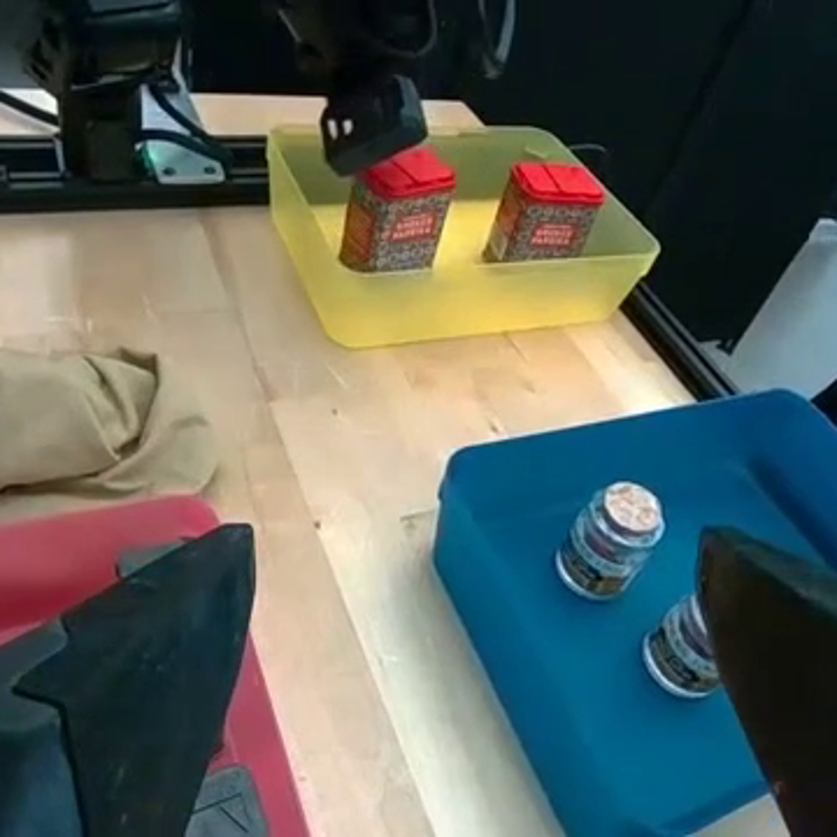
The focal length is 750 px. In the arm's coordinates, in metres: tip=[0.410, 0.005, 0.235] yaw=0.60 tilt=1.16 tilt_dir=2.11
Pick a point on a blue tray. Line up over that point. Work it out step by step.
Blue tray: at (742, 461)
Going straight down, the gripper lands: below the image
Error right in the image: about 0.245 m
Error up in the image: about 0.266 m
Image right, in the arm's axes = (cos(yaw), sin(yaw)) = (cos(0.60), sin(0.60)) = (0.825, 0.565)
Image up, in the arm's axes = (-sin(yaw), cos(yaw)) = (-0.565, 0.825)
Move = error right * image right + error up * image up = 0.245 * (0.825, 0.565) + 0.266 * (-0.565, 0.825) = (0.052, 0.358) m
Goal = tip + move = (0.410, 0.005) + (0.052, 0.358) = (0.462, 0.363) m
Distance to move = sqrt(0.052^2 + 0.358^2) = 0.362 m
Lined up to begin with (within 0.02 m)? 0.362 >= 0.02, so no
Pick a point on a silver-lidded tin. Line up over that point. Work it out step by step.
Silver-lidded tin: at (614, 535)
Going straight down, the gripper lands: below the image
Error right in the image: about 0.121 m
Error up in the image: about 0.161 m
Image right, in the arm's axes = (cos(yaw), sin(yaw)) = (cos(0.60), sin(0.60)) = (0.825, 0.565)
Image up, in the arm's axes = (-sin(yaw), cos(yaw)) = (-0.565, 0.825)
Move = error right * image right + error up * image up = 0.121 * (0.825, 0.565) + 0.161 * (-0.565, 0.825) = (0.009, 0.201) m
Goal = tip + move = (0.410, 0.005) + (0.009, 0.201) = (0.419, 0.206) m
Distance to move = sqrt(0.009^2 + 0.201^2) = 0.201 m
Lined up to begin with (within 0.02 m)? 0.201 >= 0.02, so no
